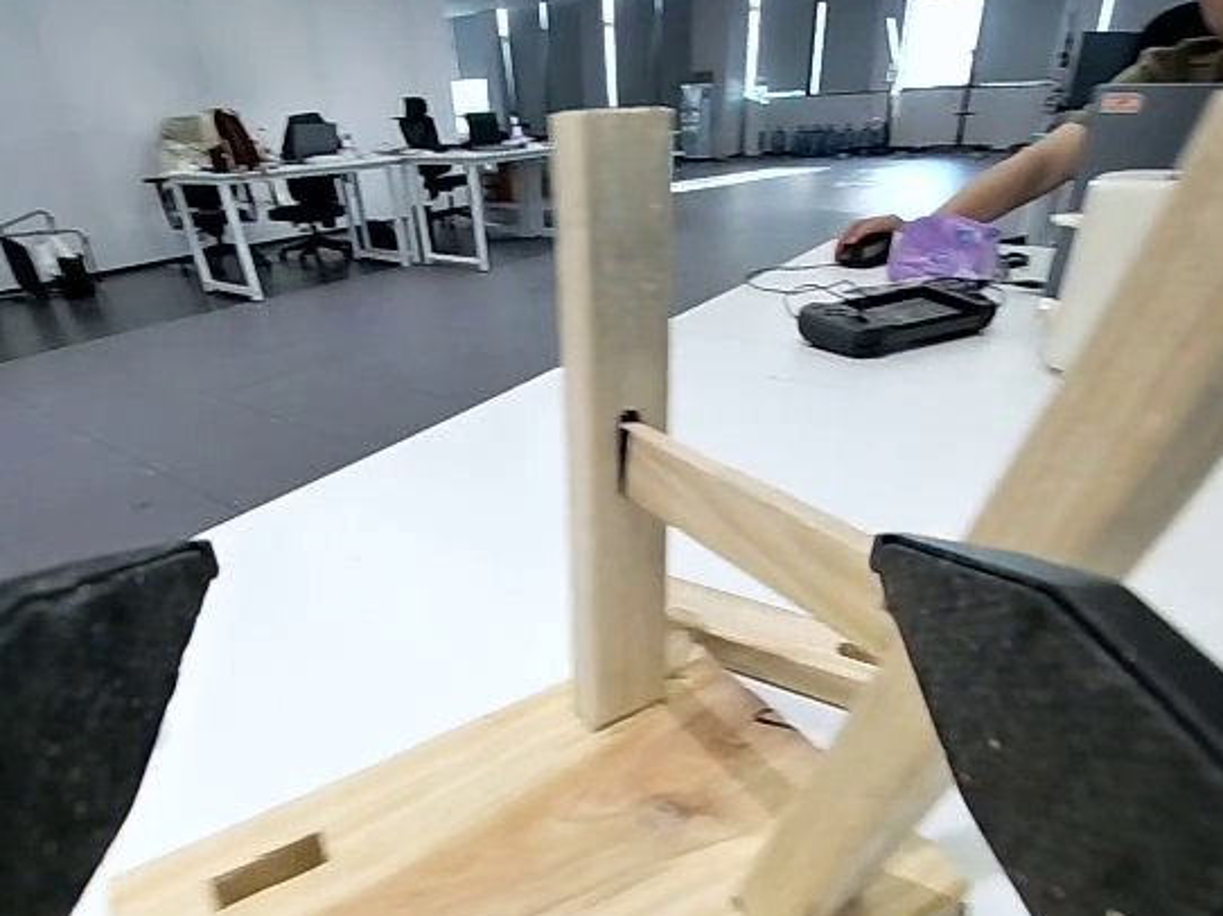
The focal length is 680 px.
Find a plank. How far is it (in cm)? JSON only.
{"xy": [612, 154], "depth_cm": 18.3}
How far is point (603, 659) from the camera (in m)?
0.257
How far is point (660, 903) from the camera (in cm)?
20.6
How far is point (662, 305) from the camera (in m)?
0.209
